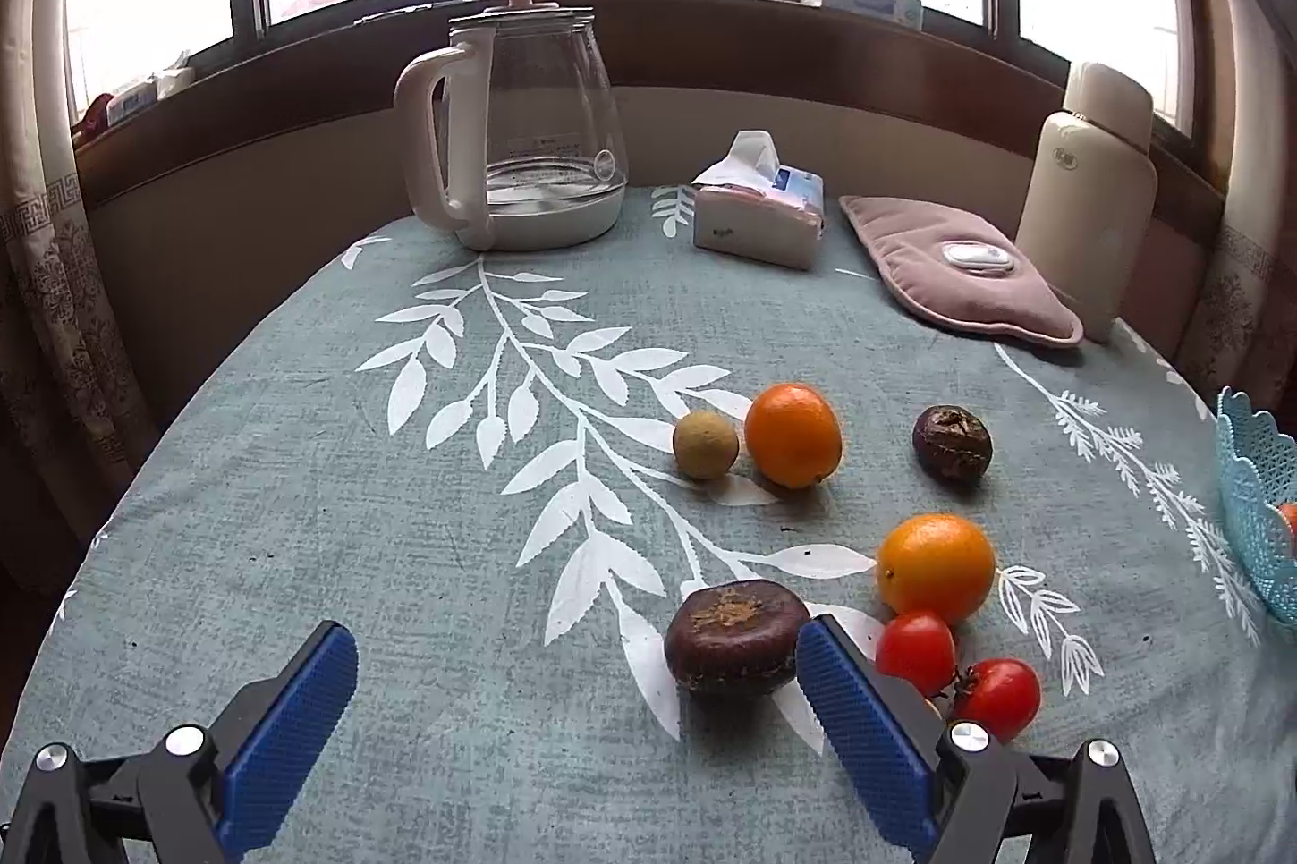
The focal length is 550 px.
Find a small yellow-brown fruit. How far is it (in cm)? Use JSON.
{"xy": [705, 444], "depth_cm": 20.2}
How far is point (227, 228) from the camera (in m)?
0.570
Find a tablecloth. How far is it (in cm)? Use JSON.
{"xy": [402, 556], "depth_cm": 18.4}
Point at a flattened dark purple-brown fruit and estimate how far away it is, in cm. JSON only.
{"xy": [736, 637], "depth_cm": 12.9}
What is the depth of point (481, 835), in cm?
11.6
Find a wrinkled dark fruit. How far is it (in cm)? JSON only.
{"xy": [953, 444], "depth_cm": 19.3}
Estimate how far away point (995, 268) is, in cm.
29.5
